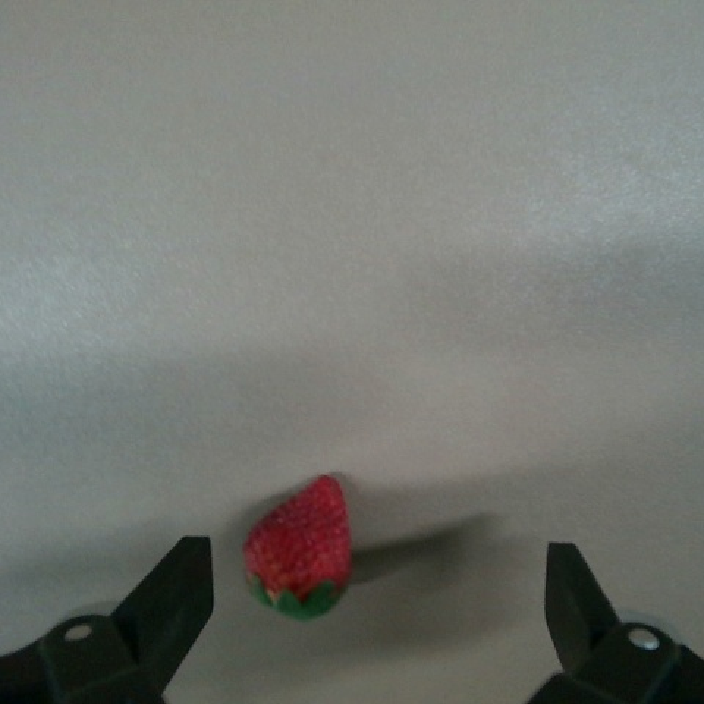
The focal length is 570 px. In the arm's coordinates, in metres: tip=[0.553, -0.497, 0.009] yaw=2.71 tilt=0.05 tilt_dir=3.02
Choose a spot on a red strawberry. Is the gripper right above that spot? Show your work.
Red strawberry: at (298, 549)
Spot straight below the gripper: (380, 553)
Gap right in the image ≈ -0.021 m
Gap up in the image ≈ 0.011 m
Image right, in the arm's axes = (cos(yaw), sin(yaw)) = (cos(2.71), sin(2.71)) = (-0.908, 0.418)
Image up, in the arm's axes = (-sin(yaw), cos(yaw)) = (-0.418, -0.908)
Move = gap right × image right + gap up × image up = -0.021 × (-0.908, 0.418) + 0.011 × (-0.418, -0.908) = (0.014, -0.019) m
Goal = tip + move = (0.553, -0.497) + (0.014, -0.019) = (0.567, -0.516) m
Length of the move = √(0.014² + (-0.019)²) = 0.024 m
Lined up (within 0.02 m)? 0.024 ≥ 0.02, so no
